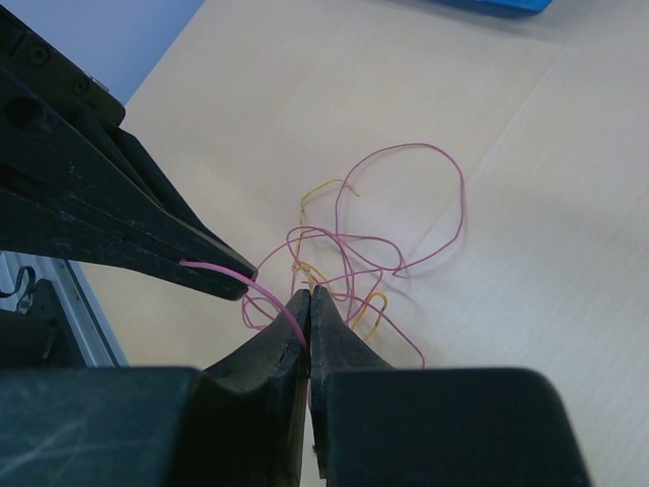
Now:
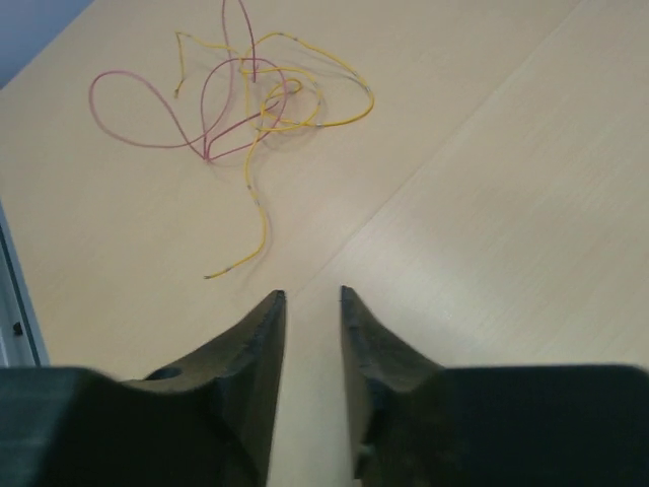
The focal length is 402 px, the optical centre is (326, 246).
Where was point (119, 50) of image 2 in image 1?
[168, 139]
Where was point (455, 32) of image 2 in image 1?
[455, 105]
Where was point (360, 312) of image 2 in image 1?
on the gripper
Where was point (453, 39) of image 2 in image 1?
[454, 110]
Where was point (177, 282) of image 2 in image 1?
hidden
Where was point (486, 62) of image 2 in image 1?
[484, 129]
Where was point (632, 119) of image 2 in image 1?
[609, 171]
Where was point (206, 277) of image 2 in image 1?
hidden
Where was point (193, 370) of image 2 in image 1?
on the gripper
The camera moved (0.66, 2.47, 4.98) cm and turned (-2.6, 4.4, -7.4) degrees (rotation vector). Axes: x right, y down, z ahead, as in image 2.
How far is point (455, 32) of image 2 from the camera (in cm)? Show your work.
Match in image 1: (455, 105)
Lens distortion: small
Corrected for the turn = (455, 105) rotated by (2.6, -4.4, 7.4) degrees = (442, 104)
Shift in y = 104 − 32 = 72 px
Pixels from centre = 104 − 246 = -142 px
Depth = (focal length × move down − pixels from centre × move ahead) / shift = (402 × 2.47 − (-142) × 4.98) / 72 = (992.94 − (-707.16)) / 72 = 1700.1 / 72 = 23.6 cm
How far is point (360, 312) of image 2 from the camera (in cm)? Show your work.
Match in image 1: it moves with the camera, so can't triangulate
Estimated depth ≈ 11.5 cm
